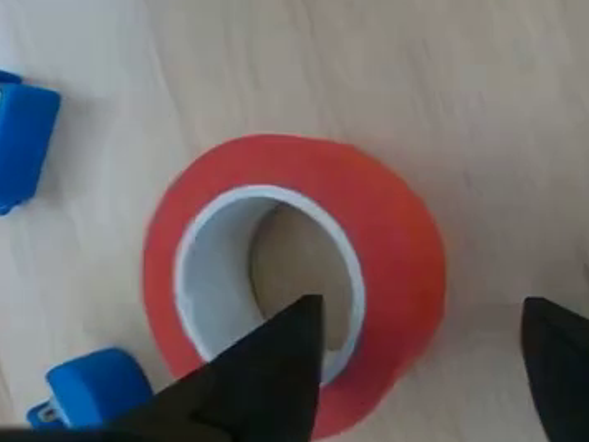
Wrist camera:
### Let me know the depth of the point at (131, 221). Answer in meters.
about 0.159 m

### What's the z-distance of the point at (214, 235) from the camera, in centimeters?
about 12.2 cm

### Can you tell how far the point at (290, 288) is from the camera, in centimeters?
about 13.5 cm

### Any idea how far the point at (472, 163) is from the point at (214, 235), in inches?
about 2.3 in

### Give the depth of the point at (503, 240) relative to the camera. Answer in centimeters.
about 11.0 cm

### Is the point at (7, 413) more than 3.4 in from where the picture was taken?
yes

